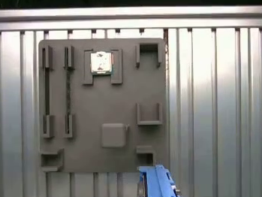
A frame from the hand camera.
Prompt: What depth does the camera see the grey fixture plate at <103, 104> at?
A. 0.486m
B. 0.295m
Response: A. 0.486m

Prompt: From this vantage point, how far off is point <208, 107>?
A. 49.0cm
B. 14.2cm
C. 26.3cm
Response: A. 49.0cm

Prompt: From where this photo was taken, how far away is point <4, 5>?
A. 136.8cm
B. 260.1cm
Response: A. 136.8cm

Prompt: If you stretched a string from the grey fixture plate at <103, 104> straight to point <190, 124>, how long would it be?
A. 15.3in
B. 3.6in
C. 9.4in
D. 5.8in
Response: D. 5.8in

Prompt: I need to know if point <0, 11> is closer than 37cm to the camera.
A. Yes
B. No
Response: B. No

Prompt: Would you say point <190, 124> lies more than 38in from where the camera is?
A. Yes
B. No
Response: B. No

